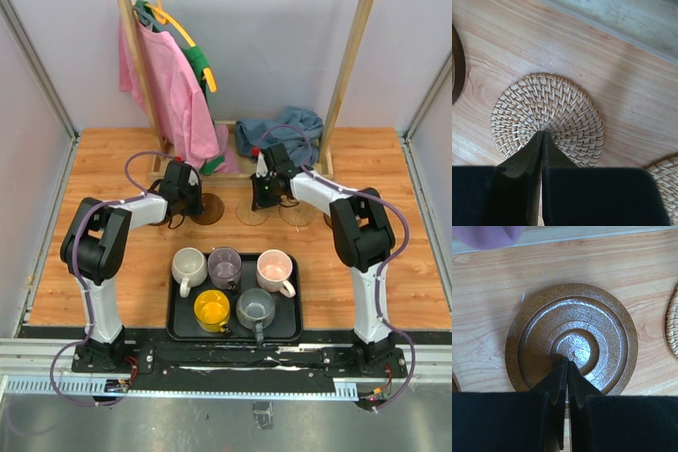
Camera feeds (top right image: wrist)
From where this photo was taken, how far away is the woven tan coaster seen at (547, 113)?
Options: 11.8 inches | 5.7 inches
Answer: 5.7 inches
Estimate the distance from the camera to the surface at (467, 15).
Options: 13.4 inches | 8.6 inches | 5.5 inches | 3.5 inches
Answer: 5.5 inches
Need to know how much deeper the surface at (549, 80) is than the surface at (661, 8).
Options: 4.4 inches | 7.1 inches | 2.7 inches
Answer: 2.7 inches
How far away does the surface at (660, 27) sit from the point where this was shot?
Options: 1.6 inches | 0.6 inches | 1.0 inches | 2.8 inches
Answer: 2.8 inches
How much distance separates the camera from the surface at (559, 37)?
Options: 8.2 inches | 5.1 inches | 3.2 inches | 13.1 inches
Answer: 5.1 inches
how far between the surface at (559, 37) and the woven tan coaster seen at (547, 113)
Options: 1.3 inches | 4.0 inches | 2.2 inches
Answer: 2.2 inches
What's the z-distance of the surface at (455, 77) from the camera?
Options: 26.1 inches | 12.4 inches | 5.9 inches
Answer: 5.9 inches
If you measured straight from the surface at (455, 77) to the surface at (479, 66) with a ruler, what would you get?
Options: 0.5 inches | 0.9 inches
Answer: 0.9 inches
